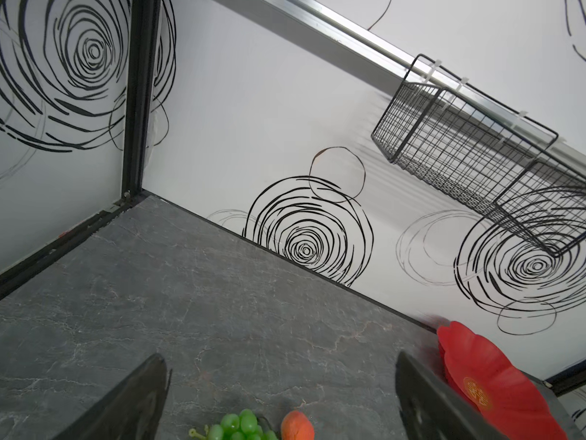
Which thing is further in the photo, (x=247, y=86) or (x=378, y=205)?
(x=378, y=205)

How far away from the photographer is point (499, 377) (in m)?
0.576

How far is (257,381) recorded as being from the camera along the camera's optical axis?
35.1 centimetres

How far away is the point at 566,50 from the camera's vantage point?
1.328 feet

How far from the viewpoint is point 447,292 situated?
2.057ft

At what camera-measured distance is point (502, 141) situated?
1.409 ft

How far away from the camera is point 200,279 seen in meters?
0.438

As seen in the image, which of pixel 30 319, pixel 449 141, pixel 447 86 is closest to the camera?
pixel 30 319

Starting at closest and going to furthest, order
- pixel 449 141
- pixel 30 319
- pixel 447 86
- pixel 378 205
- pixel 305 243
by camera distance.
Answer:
pixel 30 319, pixel 447 86, pixel 449 141, pixel 378 205, pixel 305 243

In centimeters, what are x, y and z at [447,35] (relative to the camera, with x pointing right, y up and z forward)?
(24.6, 27.6, 41.0)

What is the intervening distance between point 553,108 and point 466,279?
1.159 ft

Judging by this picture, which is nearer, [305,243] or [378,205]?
[378,205]

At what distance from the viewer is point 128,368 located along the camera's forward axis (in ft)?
0.960

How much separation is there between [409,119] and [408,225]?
0.741ft

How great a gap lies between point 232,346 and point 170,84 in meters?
0.484

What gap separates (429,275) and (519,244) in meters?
0.184

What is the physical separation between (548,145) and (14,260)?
850 mm

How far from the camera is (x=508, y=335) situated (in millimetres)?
659

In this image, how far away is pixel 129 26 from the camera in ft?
1.324

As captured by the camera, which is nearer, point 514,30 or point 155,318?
point 155,318

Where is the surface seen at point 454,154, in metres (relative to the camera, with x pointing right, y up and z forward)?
(0.295, 0.112, 0.469)

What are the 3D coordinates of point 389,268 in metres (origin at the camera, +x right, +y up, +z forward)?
(0.234, -0.113, 0.619)

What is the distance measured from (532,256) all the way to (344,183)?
0.437 meters
